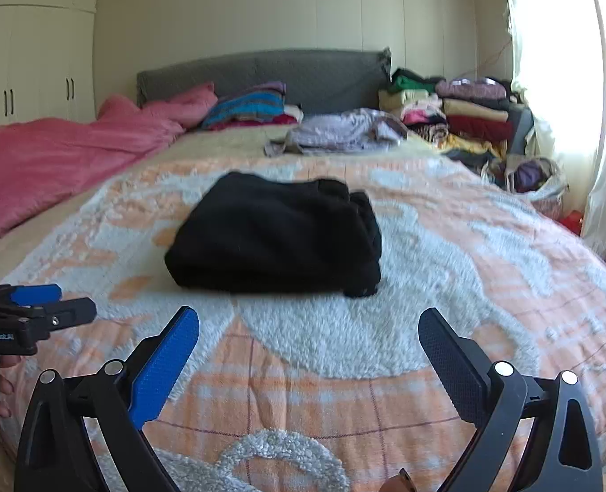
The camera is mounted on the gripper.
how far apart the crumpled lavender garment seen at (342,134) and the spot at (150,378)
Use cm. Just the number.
91.0
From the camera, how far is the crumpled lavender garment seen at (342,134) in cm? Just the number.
85.7
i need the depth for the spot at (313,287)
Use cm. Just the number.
23.7
